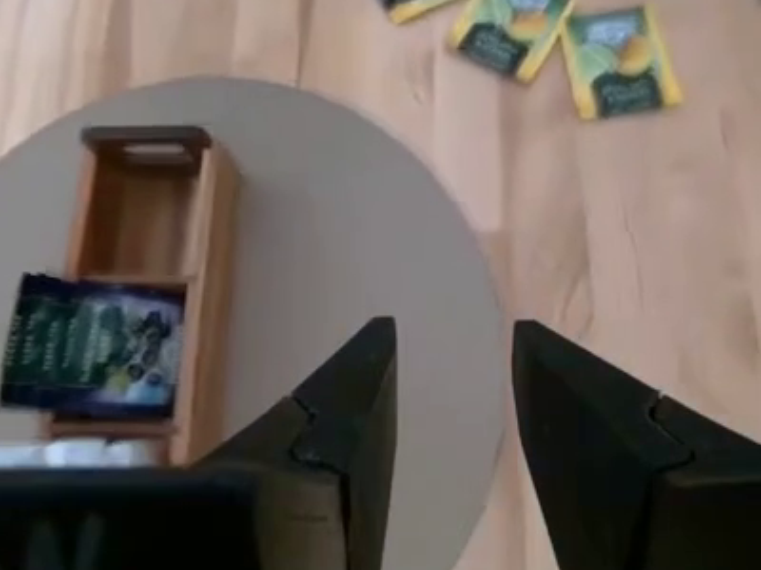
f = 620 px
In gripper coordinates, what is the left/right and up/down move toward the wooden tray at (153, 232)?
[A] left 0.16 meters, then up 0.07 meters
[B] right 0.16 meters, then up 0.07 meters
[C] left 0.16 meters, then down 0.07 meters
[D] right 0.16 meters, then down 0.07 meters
C
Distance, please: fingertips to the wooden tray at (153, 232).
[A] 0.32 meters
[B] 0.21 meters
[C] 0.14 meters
A
